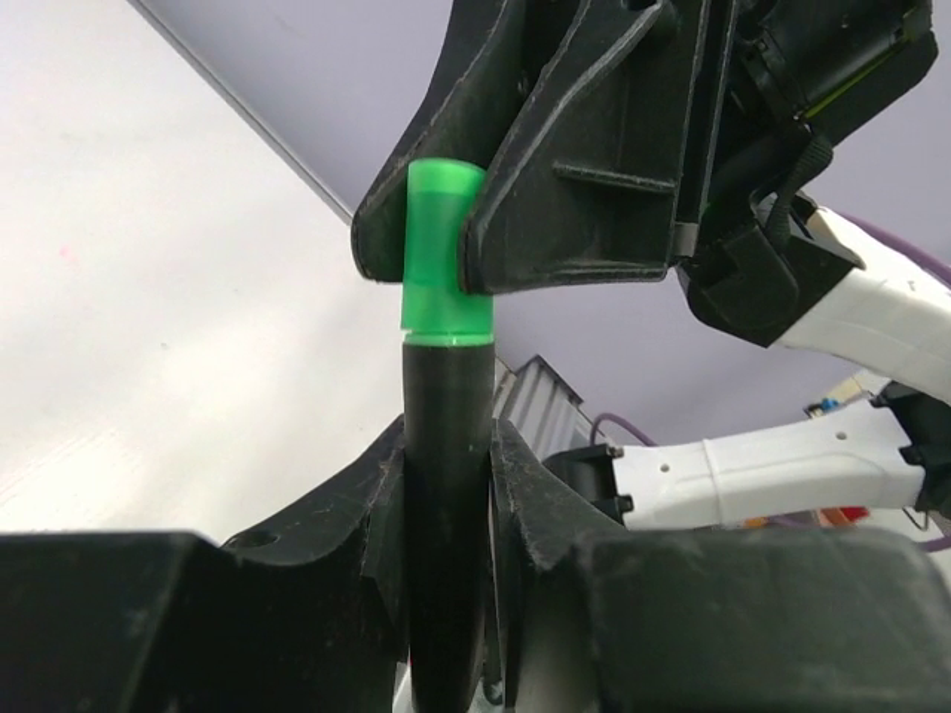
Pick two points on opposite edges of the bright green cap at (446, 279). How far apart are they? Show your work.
Actual size ≈ 3.4 cm
Endpoints: (446, 159), (446, 346)
Size in the image = 346 - 159 = 187 px
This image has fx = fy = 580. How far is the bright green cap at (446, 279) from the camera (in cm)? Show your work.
Depth = focal length × actual size / size in the image = 580 × 3.4 / 187 = 10.5 cm
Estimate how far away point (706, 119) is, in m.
0.160
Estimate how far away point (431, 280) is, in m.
0.106
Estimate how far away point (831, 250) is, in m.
0.259
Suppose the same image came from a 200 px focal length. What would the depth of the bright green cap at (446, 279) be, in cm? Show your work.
Depth = focal length × actual size / size in the image = 200 × 3.4 / 187 = 3.6 cm
